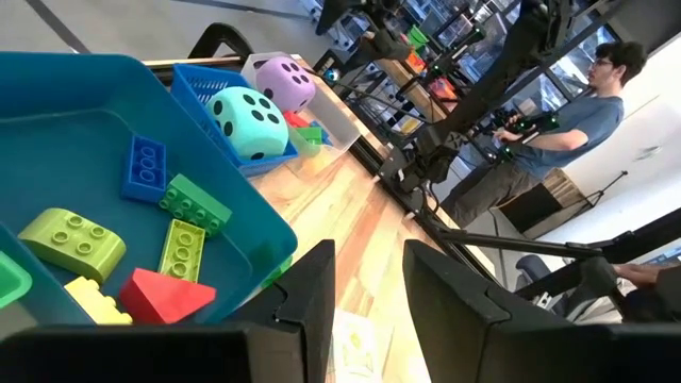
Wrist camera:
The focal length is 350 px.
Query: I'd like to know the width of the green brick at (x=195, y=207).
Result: 3.3 centimetres
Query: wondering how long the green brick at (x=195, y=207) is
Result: 6.3 centimetres
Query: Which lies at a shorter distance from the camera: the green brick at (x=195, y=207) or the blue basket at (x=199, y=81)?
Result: the green brick
